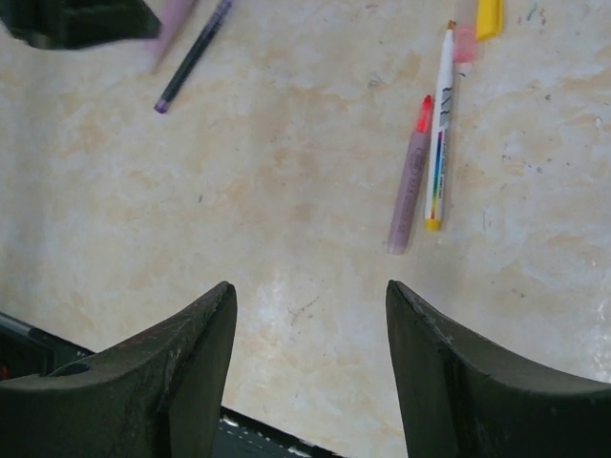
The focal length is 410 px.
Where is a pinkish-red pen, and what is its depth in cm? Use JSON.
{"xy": [418, 142], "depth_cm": 26.3}
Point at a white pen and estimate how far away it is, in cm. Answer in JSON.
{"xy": [444, 100], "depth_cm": 25.9}
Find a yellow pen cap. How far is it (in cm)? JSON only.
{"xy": [495, 21], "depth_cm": 24.8}
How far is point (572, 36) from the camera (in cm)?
23.8
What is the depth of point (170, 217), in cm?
36.3
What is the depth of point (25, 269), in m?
0.451
